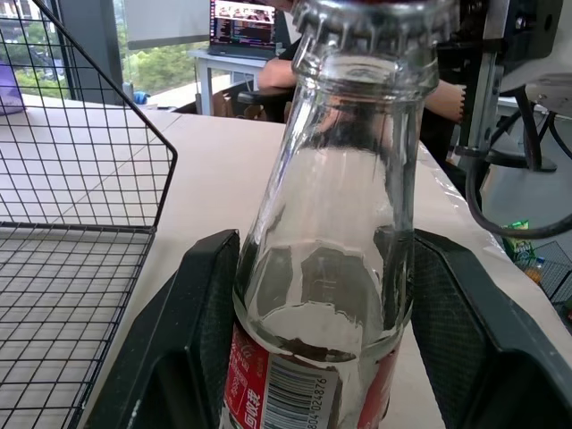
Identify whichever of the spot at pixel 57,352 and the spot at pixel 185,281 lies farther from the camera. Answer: spot at pixel 57,352
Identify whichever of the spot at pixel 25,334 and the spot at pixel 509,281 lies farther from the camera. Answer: spot at pixel 509,281
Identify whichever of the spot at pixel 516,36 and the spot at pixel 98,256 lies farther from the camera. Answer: spot at pixel 98,256
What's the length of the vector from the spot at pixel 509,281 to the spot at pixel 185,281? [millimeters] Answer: 293
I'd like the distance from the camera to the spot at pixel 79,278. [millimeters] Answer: 236
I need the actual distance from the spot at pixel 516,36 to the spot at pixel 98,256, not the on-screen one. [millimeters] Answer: 274
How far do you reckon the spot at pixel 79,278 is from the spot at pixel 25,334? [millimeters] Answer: 49
